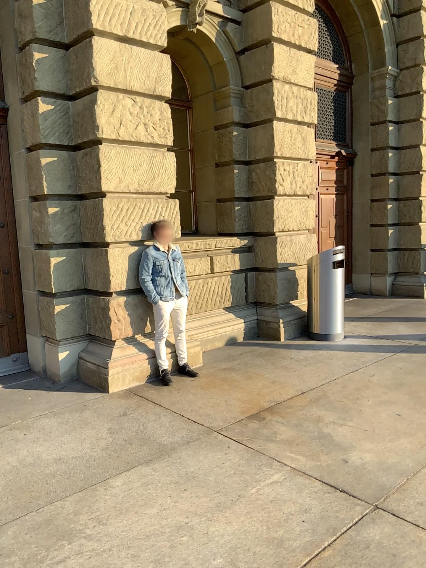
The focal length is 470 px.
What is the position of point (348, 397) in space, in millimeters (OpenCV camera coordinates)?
(1265, 1109, 4367)

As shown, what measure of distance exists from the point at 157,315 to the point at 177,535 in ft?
8.60

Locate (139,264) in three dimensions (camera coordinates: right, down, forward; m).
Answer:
(-0.76, -0.14, 4.93)

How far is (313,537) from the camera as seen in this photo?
8.18 feet

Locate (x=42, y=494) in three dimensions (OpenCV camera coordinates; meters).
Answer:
(-1.06, 1.36, 2.95)

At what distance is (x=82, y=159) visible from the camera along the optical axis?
4.86 meters

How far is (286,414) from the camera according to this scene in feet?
13.3

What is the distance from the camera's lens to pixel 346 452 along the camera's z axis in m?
3.32

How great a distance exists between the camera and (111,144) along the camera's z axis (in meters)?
4.75

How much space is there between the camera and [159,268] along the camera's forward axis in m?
4.91

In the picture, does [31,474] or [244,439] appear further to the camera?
[244,439]

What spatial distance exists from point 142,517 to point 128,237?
2881 millimetres

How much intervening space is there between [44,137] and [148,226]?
1.39m

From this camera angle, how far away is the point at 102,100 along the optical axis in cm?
469

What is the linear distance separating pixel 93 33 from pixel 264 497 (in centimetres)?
438

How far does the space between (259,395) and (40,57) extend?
396cm

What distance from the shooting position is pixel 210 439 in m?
3.62

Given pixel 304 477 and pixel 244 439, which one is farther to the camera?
pixel 244 439

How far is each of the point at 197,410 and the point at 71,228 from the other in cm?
232

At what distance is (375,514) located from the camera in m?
2.64
